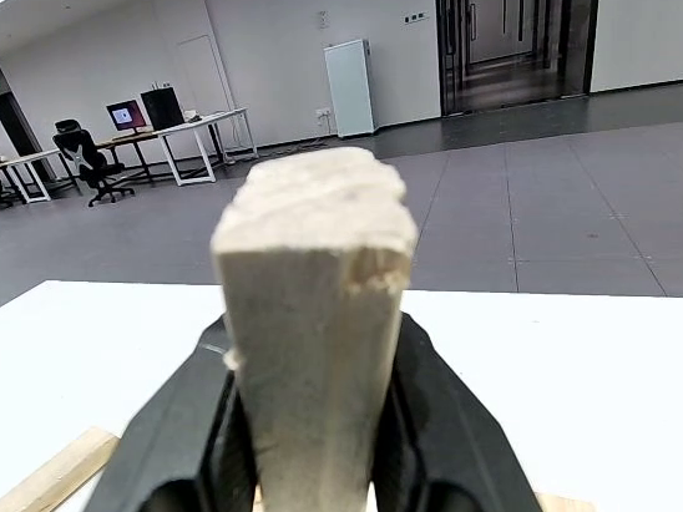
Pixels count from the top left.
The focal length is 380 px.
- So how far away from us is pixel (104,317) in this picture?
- I'd estimate 19.4 in.
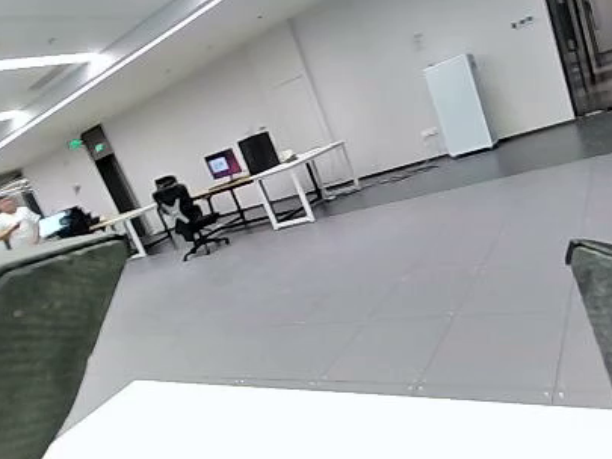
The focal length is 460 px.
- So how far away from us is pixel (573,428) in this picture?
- I'd estimate 13.8 in.
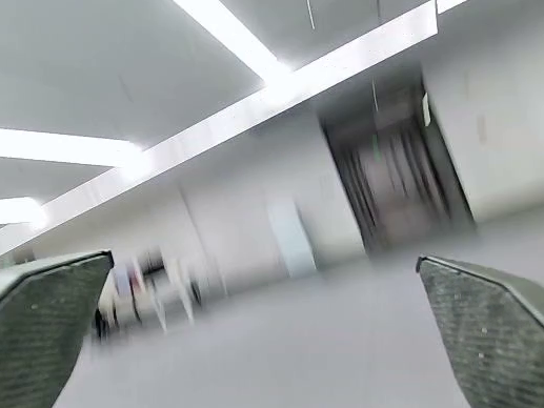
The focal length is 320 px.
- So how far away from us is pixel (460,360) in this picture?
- I'd estimate 3.0 in.
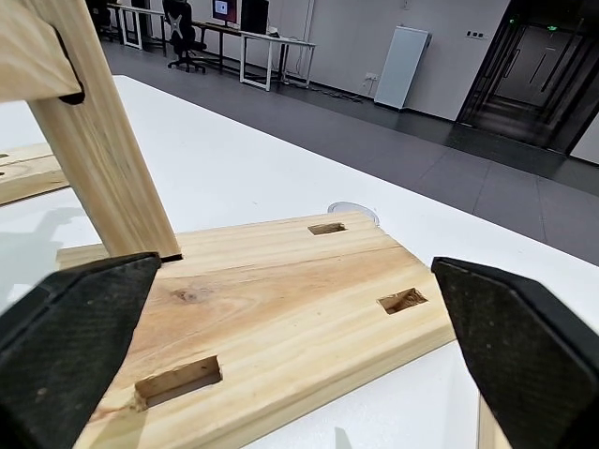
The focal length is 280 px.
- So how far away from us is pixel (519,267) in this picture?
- I'd estimate 11.7 in.
